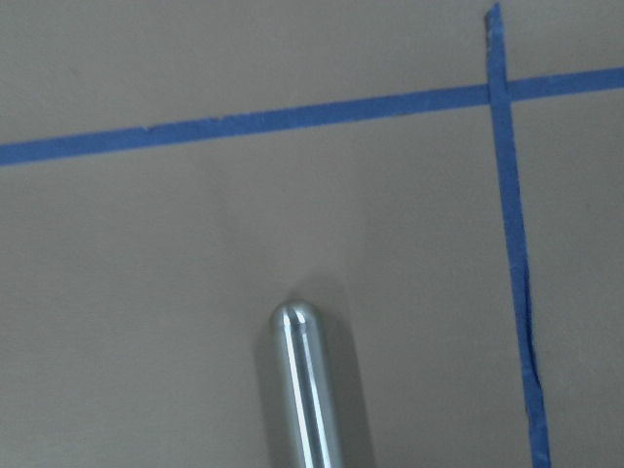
Operator: What is the true 3D distance from pixel x=530, y=200 to pixel x=116, y=71?
Robot: 206 mm
Operator: What distance is pixel x=530, y=200 from the camera at?
Robot: 219 mm
Operator: Estimate the camera's range to pixel x=144, y=419.
Robot: 215 mm
Operator: Let me know the depth of pixel x=573, y=34.
Robot: 216 mm
Operator: depth of pixel x=116, y=71
Robot: 210 mm
Operator: camera to pixel x=302, y=292 distance pls
Robot: 218 mm
